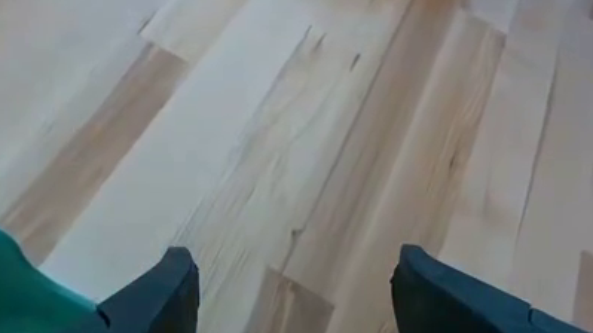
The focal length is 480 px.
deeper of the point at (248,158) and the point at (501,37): The point at (501,37).
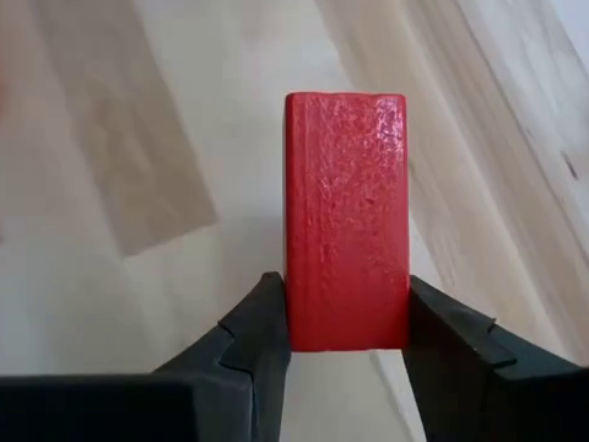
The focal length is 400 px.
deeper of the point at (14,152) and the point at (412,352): The point at (14,152).
